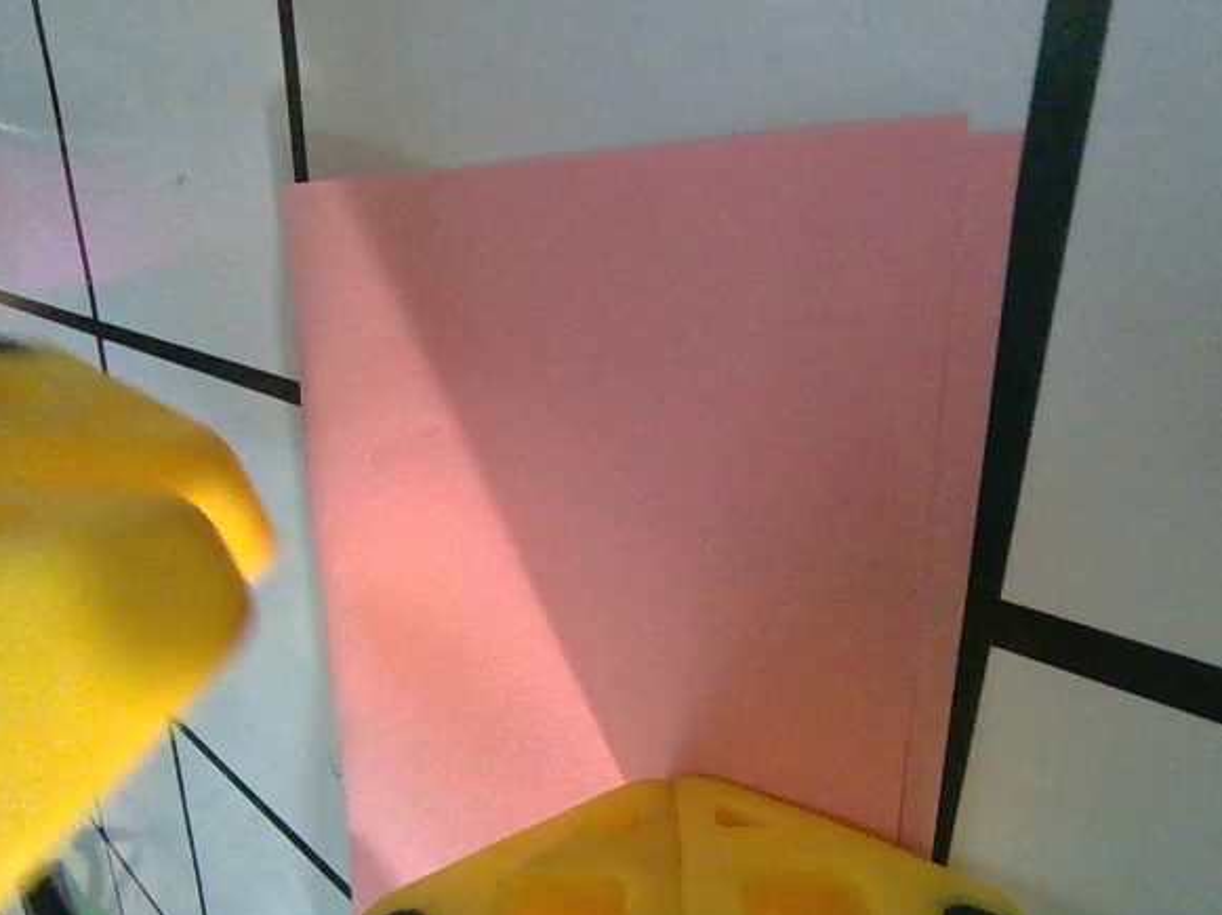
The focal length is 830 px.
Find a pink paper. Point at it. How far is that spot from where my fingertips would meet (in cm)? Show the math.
Where the fingertips would meet: at (682, 820), depth ≈ 9.3 cm
Pink paper: at (648, 404), depth ≈ 7.3 cm
Forward = object depth - fingertip depth = 7.3 - 9.3 = -2.0 cm
Right of the fingertips ≈ -0.3 cm
Down from the fingertips ≈ -4.4 cm
Total distance = sqrt(forward^2 + right^2 + down^2) = sqrt((-2.0)^2 + (-0.3)^2 + (-4.4)^2) = 4.8 cm
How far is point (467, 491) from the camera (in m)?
0.092
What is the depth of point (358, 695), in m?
0.122
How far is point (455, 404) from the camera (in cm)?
9.0
